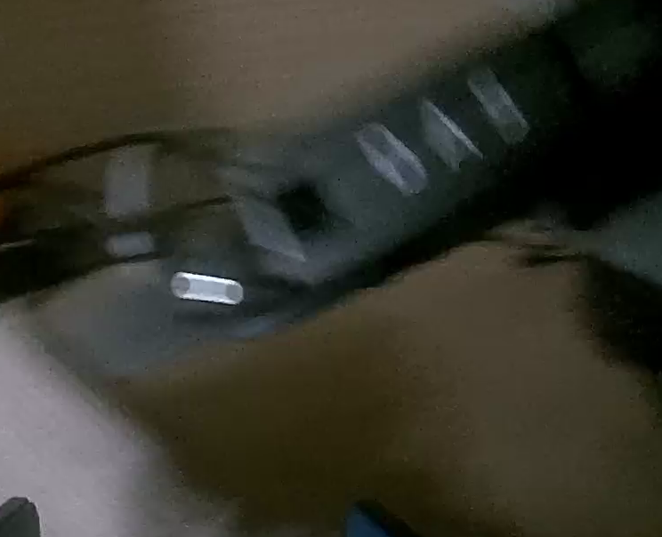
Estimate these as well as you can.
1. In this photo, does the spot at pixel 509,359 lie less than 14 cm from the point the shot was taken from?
nope
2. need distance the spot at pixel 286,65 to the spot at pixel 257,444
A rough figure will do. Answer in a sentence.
The distance separating the spot at pixel 286,65 and the spot at pixel 257,444 is roughly 25 cm.
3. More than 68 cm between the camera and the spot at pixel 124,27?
nope
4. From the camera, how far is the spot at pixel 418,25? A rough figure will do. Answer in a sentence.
From where the picture was taken, the spot at pixel 418,25 is about 44 cm away.
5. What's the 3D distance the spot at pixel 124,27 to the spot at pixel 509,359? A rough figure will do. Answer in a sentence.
In the real scene, the spot at pixel 124,27 and the spot at pixel 509,359 are separated by 28 cm, point to point.
